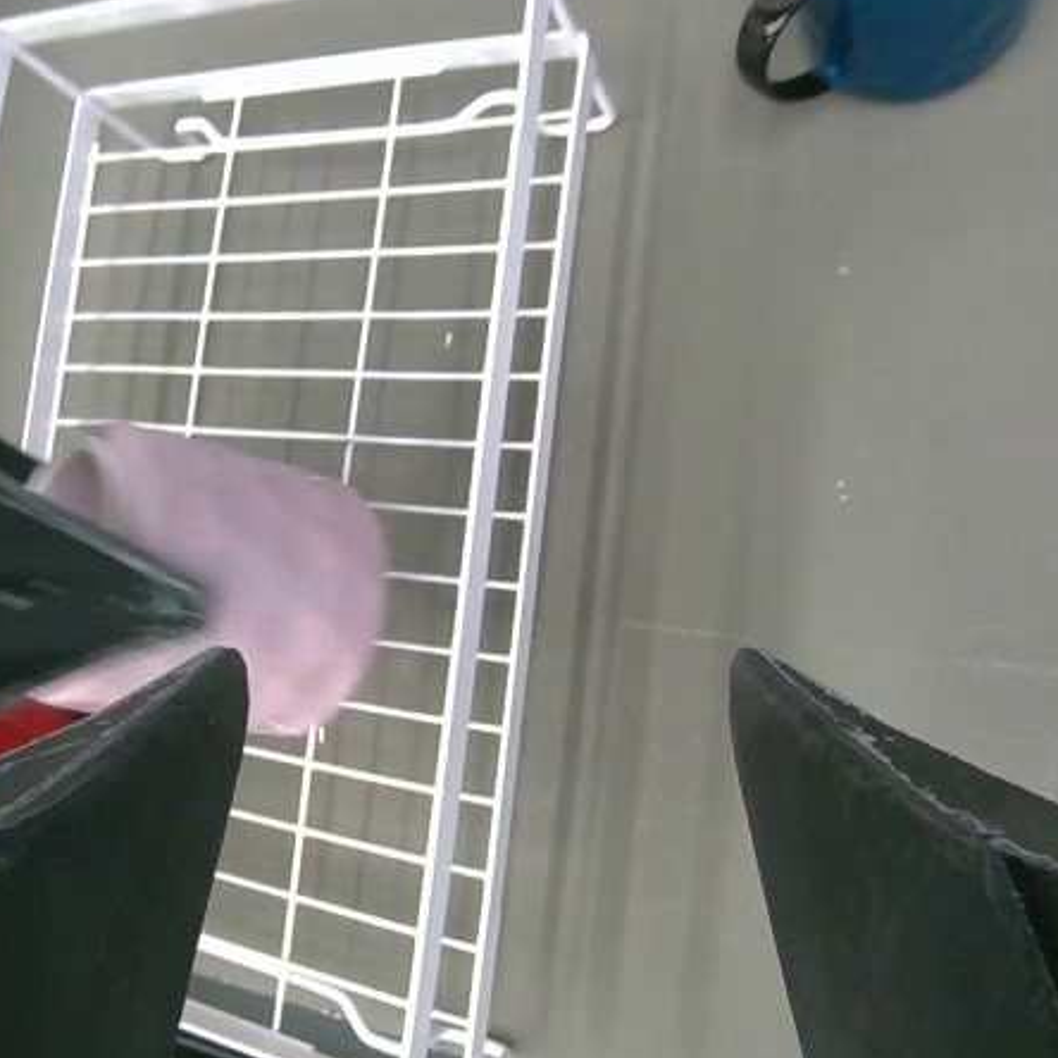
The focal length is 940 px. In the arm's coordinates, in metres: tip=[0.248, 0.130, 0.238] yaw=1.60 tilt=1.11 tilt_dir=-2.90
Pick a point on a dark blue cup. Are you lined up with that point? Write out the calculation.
Dark blue cup: pixel (904, 32)
Spot straight below the gripper: (722, 700)
Error right in the image: about 0.080 m
Error up in the image: about 0.222 m
Image right, in the arm's axes = (cos(yaw), sin(yaw)) = (cos(1.60), sin(1.60)) = (-0.029, 1.000)
Image up, in the arm's axes = (-sin(yaw), cos(yaw)) = (-1.000, -0.029)
Move = error right * image right + error up * image up = 0.080 * (-0.029, 1.000) + 0.222 * (-1.000, -0.029) = (-0.224, 0.074) m
New position = tip + move = (0.248, 0.130) + (-0.224, 0.074) = (0.024, 0.204) m
Distance to move = sqrt((-0.224)^2 + 0.074^2) = 0.236 m
Lined up (within 0.02 m)? 0.236 >= 0.02, so no
